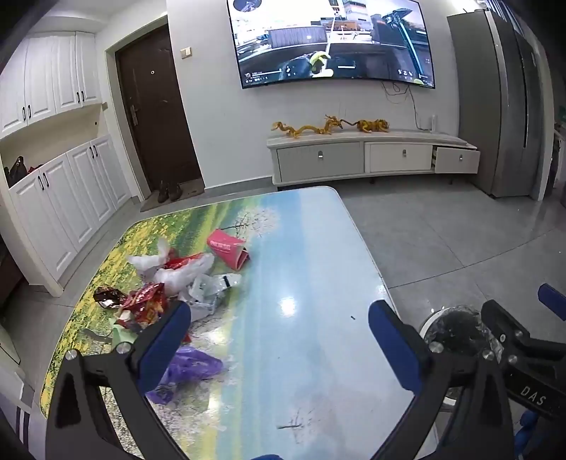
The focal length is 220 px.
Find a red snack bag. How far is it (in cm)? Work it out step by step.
Pixel: (229, 248)
Edge pixels: (219, 257), (237, 238)
Size in the image = sqrt((237 - 219)^2 + (257 - 238)^2) = 26 px
Physical size: about 4.1 cm
Depth = focal length * physical size / size in the image = 220 * 4.1 / 26 = 34.7 cm
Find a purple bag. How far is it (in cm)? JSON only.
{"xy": [189, 364], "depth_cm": 18.1}
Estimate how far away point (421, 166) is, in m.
1.335
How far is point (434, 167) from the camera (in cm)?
130.4
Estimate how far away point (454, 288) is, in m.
0.679
